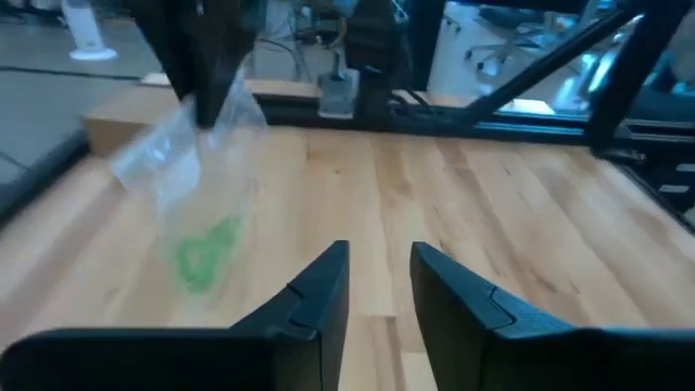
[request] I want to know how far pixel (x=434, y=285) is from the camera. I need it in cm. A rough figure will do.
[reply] 8 cm
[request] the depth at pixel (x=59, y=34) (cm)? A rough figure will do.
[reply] 307 cm
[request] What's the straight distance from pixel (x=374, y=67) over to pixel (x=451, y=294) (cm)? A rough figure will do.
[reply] 45 cm
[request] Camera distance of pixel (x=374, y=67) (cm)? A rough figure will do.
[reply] 47 cm
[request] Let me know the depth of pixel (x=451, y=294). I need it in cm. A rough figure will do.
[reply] 7 cm
